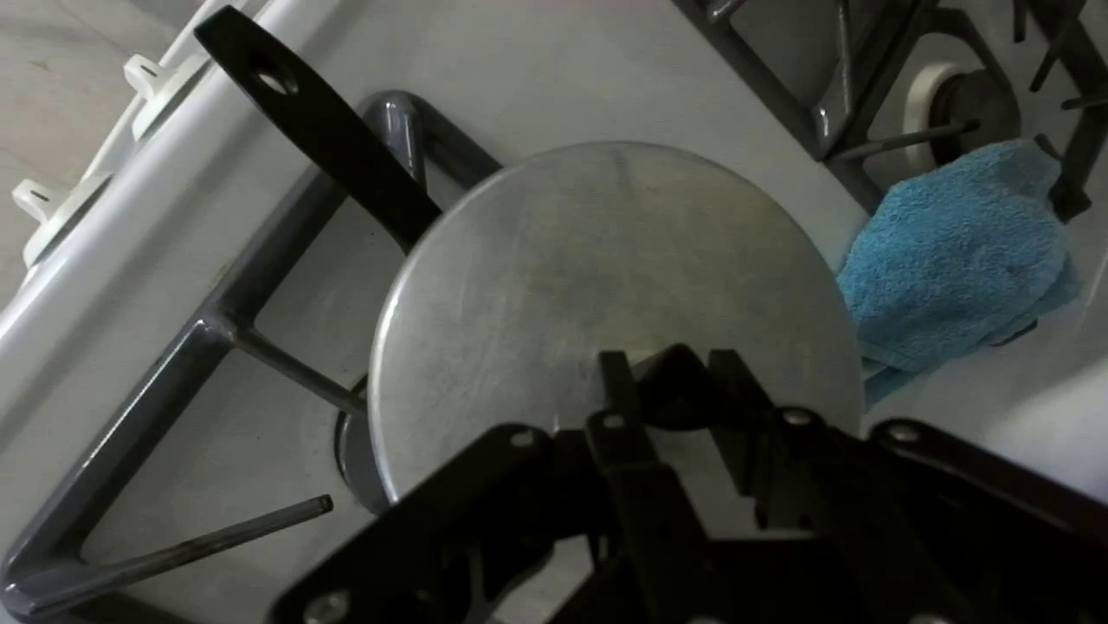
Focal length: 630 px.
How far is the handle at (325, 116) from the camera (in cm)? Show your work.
Actual span ≈ 2.2 cm
Edge pixels: (296, 146), (342, 99)
Span in pixels = sqrt((342 - 296)^2 + (146 - 99)^2) = 66 px
Depth = focal length * actual span / span in pixels = 630 * 2.2 / 66 = 21.0 cm
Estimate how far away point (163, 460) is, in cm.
27.3
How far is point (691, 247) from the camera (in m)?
0.19
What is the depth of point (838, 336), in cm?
19.4
